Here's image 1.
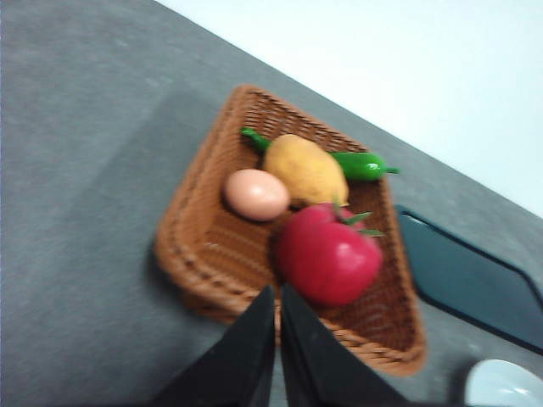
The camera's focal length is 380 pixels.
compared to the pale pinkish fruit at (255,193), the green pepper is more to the right in this shot.
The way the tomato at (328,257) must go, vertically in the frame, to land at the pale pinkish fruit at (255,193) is up.
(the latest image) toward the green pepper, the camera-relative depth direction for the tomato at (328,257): farther
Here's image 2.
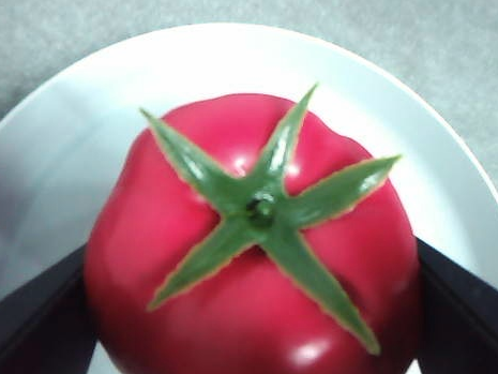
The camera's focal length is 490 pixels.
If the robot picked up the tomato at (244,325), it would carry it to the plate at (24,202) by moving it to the left in the frame.
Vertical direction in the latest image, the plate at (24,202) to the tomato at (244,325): down.
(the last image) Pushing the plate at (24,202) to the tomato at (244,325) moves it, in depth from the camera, closer
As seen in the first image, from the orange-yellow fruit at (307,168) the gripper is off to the left.
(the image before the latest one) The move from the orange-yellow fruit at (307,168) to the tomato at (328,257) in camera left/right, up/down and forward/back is 0.8 cm right, 7.0 cm down and 9.2 cm back.
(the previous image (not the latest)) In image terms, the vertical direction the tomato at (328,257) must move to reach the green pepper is up.
